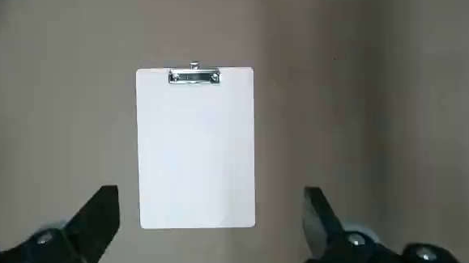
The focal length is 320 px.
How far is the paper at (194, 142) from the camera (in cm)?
61.8
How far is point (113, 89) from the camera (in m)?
0.60
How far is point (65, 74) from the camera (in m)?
0.60
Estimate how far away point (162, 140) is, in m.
0.60
